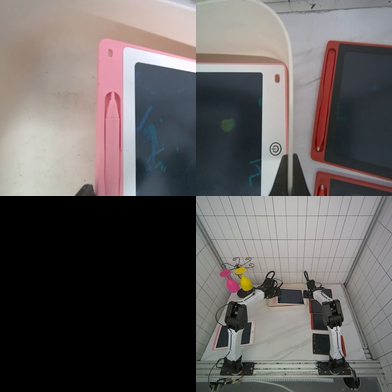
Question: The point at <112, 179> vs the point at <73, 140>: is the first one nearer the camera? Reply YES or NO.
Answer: YES.

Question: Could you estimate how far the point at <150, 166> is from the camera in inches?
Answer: 4.5 inches.

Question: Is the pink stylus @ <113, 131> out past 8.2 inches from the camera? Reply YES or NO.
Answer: NO.

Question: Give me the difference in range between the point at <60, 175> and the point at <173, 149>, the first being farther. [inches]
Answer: 1.6 inches.

